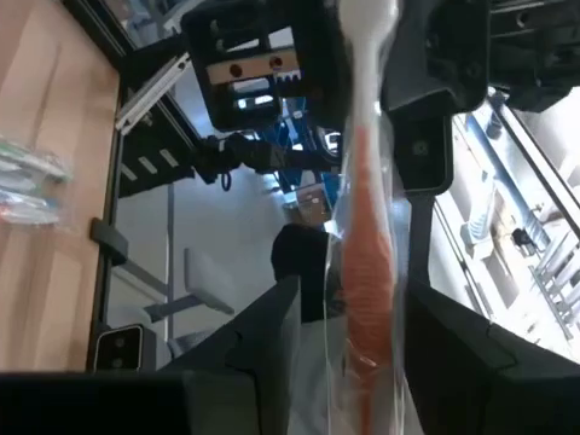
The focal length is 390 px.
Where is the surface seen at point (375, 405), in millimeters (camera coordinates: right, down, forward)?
(19, 42, 86)

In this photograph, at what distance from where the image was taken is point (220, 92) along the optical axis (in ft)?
0.668

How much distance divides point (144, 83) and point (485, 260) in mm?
4336

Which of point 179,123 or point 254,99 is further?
point 179,123

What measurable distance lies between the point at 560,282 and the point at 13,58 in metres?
3.845

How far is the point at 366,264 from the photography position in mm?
89

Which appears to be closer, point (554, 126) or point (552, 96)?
point (552, 96)

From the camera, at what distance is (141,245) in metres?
2.166

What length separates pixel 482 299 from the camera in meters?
4.044

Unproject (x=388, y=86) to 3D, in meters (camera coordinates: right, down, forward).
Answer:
(0.030, -0.039, 0.116)

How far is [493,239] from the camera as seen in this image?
3.981 m

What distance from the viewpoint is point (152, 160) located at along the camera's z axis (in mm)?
736

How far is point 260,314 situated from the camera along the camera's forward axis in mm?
79

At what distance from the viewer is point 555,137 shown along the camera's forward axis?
297.5 cm

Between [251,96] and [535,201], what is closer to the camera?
[251,96]

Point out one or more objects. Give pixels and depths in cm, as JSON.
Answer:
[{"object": "wrapped orange toothbrush", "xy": [363, 259], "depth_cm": 9.0}]

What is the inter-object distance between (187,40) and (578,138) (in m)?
3.380

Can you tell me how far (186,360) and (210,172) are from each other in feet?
2.510
